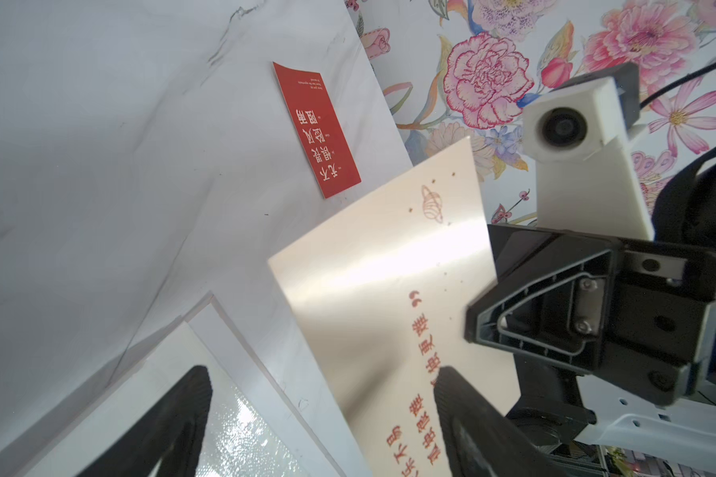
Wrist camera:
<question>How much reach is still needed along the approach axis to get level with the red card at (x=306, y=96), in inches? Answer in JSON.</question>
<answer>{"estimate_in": 11.3}</answer>
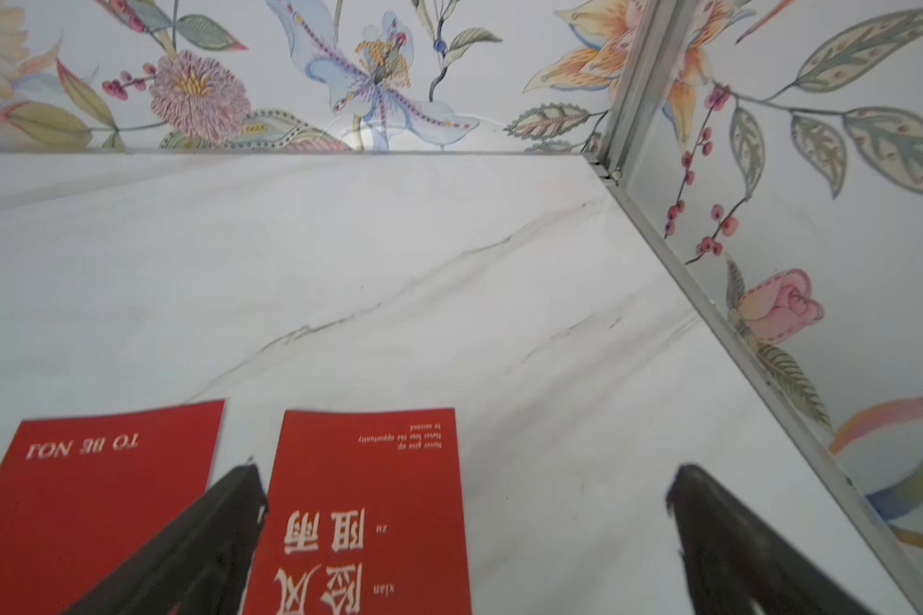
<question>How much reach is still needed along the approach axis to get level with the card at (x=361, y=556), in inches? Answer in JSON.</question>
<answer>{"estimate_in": 1.9}</answer>
